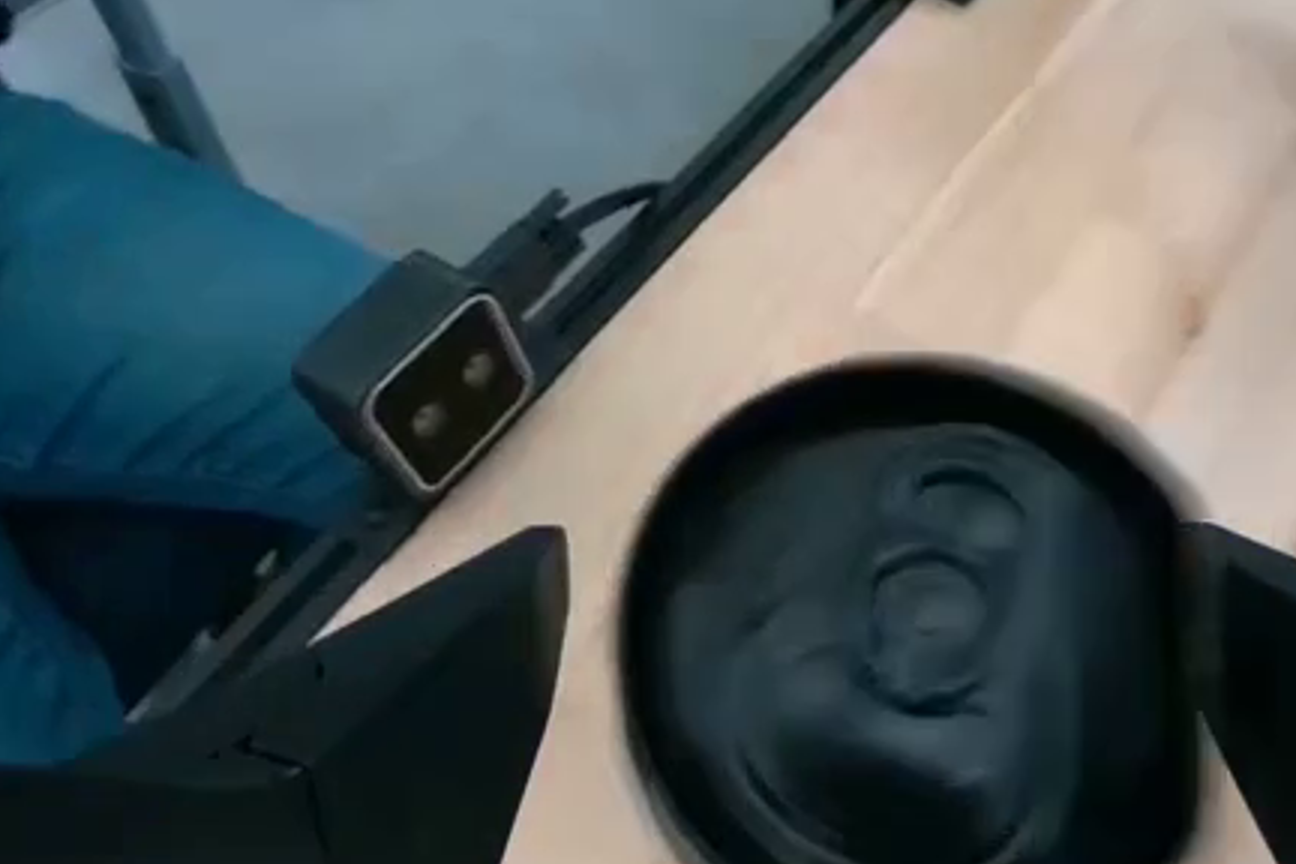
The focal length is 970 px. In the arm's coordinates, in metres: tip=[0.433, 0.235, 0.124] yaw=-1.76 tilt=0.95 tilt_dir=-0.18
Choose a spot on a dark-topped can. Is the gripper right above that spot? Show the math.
Dark-topped can: pixel (916, 634)
Going straight down, the gripper lands at: (882, 554)
Error right in the image ≈ 0.002 m
Error up in the image ≈ -0.011 m
Image right, in the arm's axes = (cos(yaw), sin(yaw)) = (cos(-1.76), sin(-1.76)) = (-0.188, -0.982)
Image up, in the arm's axes = (-sin(yaw), cos(yaw)) = (0.982, -0.188)
Move = error right * image right + error up * image up = 0.002 * (-0.188, -0.982) + (-0.011) * (0.982, -0.188) = (-0.011, 0.000) m
Goal = tip + move = (0.433, 0.235) + (-0.011, 0.000) = (0.422, 0.235) m
Distance to move = sqrt((-0.011)^2 + 0.000^2) = 0.011 m
Lined up (within 0.02 m)? 0.011 < 0.02, so yes
